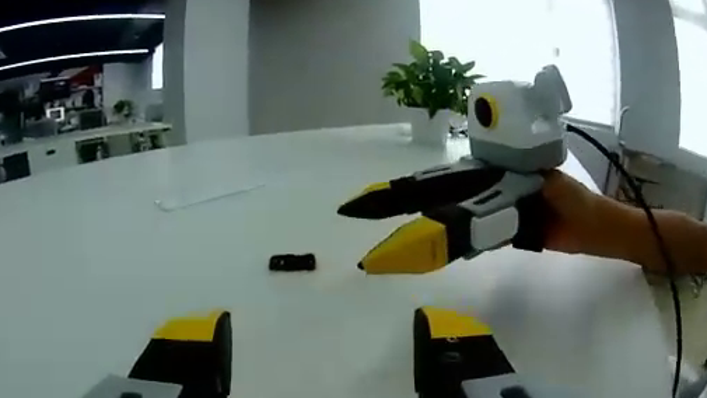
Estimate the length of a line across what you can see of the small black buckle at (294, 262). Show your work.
True size ≈ 4.2 cm
Edges: (269, 262), (315, 262)
Size in the image = 315 − 269 = 46 px
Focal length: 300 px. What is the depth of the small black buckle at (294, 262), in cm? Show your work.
Depth = focal length × true size / size in the image = 300 × 4.2 / 46 = 27.4 cm
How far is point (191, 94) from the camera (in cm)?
279.5
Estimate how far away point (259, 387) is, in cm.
12.9
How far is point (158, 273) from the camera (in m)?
0.23
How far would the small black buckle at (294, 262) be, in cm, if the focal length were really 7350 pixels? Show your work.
Depth = focal length × true size / size in the image = 7350 × 4.2 / 46 = 671.1 cm
